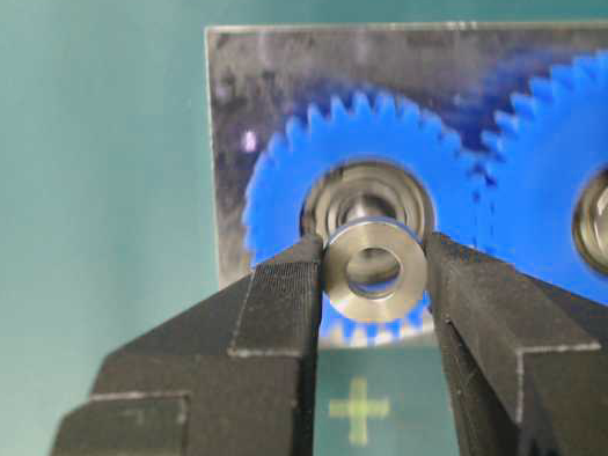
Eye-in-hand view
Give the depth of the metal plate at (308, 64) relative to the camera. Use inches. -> Somewhere near 8.9 in.
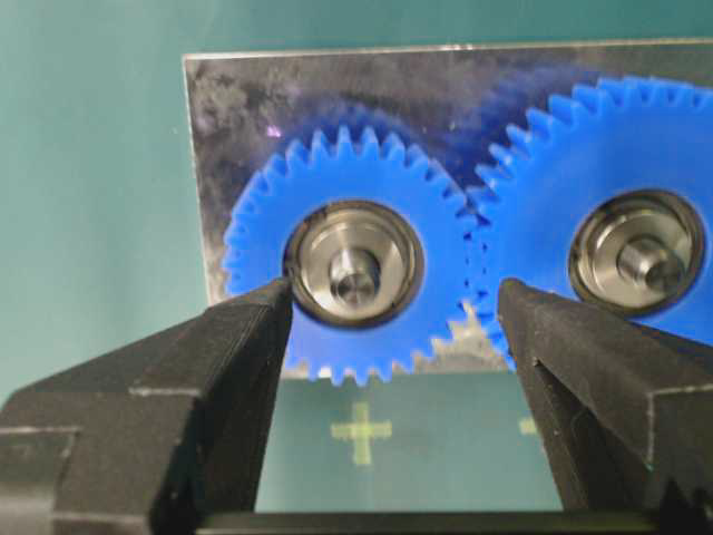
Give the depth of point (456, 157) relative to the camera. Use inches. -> Somewhere near 8.3 in.
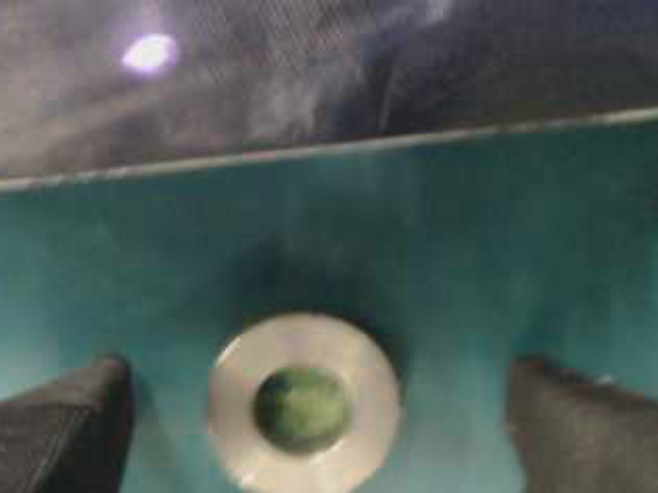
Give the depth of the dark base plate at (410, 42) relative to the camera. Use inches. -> Somewhere near 5.5 in.
